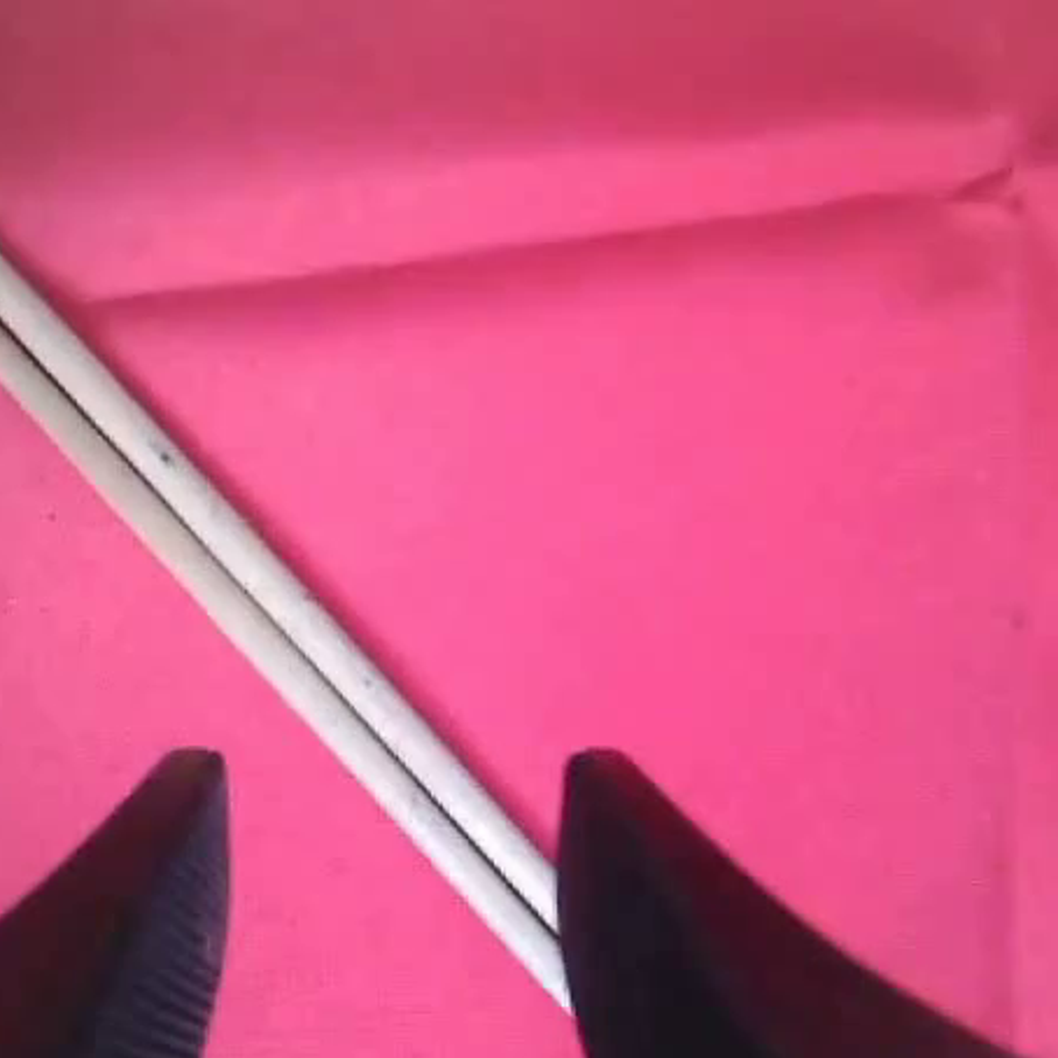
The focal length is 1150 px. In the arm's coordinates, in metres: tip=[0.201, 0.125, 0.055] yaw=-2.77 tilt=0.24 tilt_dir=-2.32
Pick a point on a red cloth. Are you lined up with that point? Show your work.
Red cloth: pixel (665, 355)
Where the gripper would land: (305, 634)
Offset right in the image ≈ 0.059 m
Offset up in the image ≈ 0.042 m
Image right, in the arm's axes = (cos(yaw), sin(yaw)) = (cos(-2.77), sin(-2.77)) = (-0.932, -0.363)
Image up, in the arm's axes = (-sin(yaw), cos(yaw)) = (0.363, -0.932)
Move = offset right × image right + offset up × image up = 0.059 × (-0.932, -0.363) + 0.042 × (0.363, -0.932) = (-0.040, -0.061) m
Target = tip + move = (0.201, 0.125) + (-0.040, -0.061) = (0.161, 0.064) m
Distance to move = √((-0.040)² + (-0.061)²) = 0.073 m
Lined up (within 0.02 m)? 0.073 ≥ 0.02, so no
